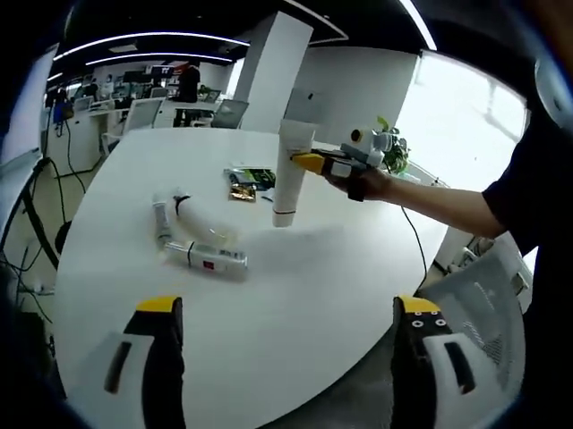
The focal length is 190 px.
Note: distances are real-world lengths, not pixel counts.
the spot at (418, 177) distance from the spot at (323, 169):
2374mm
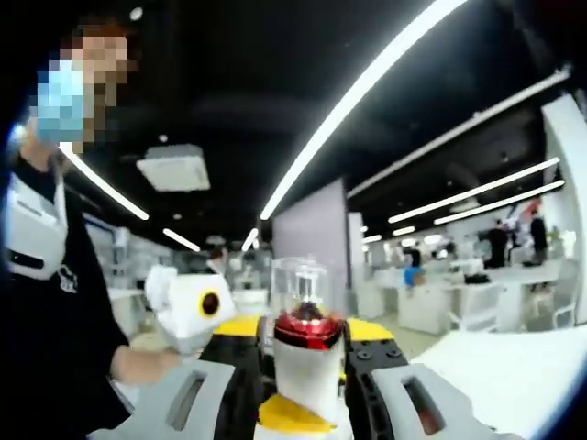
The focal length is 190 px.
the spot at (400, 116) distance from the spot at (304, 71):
1397mm
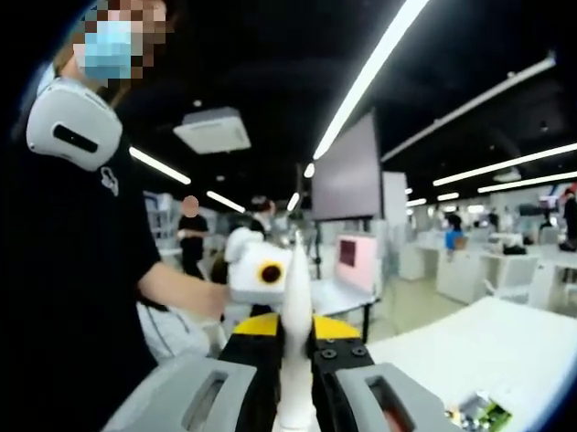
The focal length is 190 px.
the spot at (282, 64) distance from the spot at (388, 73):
1259mm
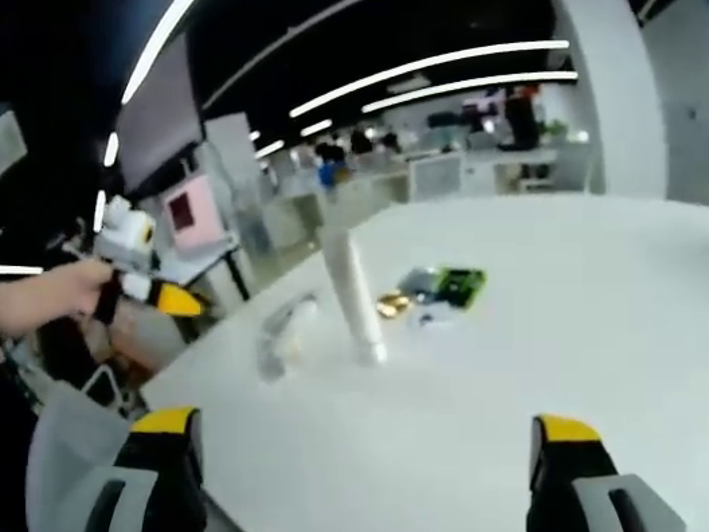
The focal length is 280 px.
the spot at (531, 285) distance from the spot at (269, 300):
577mm
